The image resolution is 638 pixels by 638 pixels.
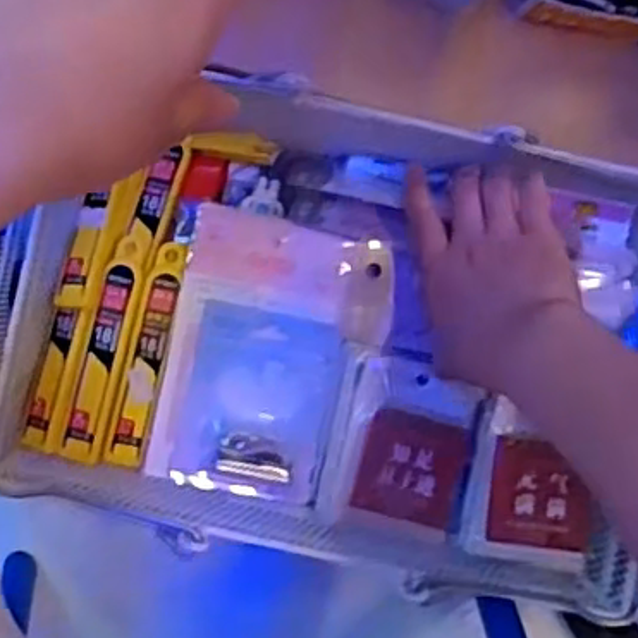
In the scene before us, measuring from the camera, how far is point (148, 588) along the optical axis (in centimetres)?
69.5

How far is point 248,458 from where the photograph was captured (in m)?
0.55

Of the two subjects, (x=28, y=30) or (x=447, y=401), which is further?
(x=447, y=401)

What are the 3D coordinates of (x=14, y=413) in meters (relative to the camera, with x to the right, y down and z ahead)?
(-0.171, 0.053, 0.536)

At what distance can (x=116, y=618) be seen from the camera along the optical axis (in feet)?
2.27

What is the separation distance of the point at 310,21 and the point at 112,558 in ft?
1.30

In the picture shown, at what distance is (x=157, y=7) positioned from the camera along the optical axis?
21.4 cm

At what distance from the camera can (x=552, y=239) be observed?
504 mm

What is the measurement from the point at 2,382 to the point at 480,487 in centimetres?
27.1

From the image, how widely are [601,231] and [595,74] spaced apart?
10.2 cm

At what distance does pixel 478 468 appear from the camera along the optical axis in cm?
56.6

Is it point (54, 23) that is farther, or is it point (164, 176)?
point (164, 176)

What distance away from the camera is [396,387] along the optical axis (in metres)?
0.56

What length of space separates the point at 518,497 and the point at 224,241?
0.22m

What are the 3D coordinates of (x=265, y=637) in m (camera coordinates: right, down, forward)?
(-0.039, 0.222, 0.705)

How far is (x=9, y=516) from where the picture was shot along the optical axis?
26.74 inches

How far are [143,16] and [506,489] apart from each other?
412mm

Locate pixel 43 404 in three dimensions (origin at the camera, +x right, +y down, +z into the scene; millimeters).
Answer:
(-157, 49, 547)

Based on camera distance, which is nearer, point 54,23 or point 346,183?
point 54,23

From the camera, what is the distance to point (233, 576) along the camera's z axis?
0.70 metres

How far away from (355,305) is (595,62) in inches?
8.48
